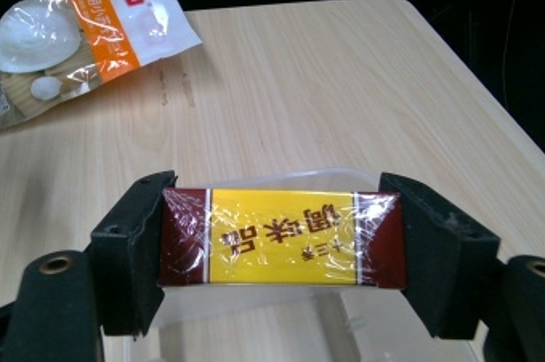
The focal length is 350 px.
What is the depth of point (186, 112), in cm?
32.9
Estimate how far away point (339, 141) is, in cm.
31.6
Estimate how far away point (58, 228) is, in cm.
25.9
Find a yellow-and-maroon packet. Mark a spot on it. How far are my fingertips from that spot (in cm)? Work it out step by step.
Where the fingertips would meet: pixel (268, 196), depth: about 11.2 cm
Yellow-and-maroon packet: pixel (250, 237), depth: about 8.0 cm
Forward = object depth - fingertip depth = 8.0 - 11.2 = -3.2 cm
Right of the fingertips: about -0.7 cm
Down from the fingertips: about 0.7 cm
Distance = sqrt(forward^2 + right^2 + down^2) = sqrt((-3.2)^2 + (-0.7)^2 + 0.7^2) = 3.3 cm
